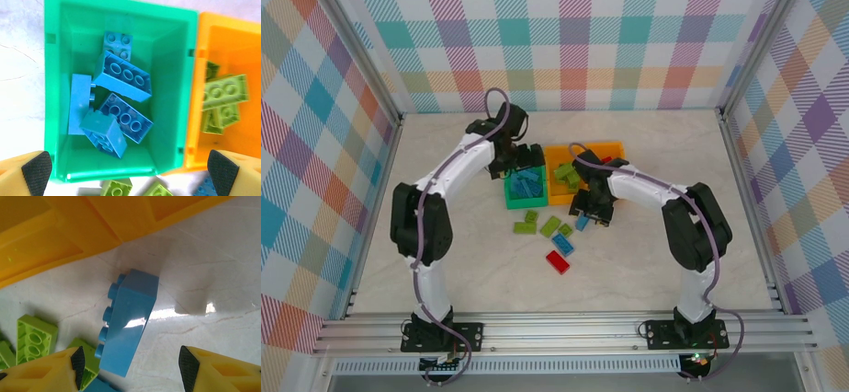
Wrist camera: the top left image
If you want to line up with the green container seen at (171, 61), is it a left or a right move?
right

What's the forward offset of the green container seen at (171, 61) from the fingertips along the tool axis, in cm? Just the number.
9

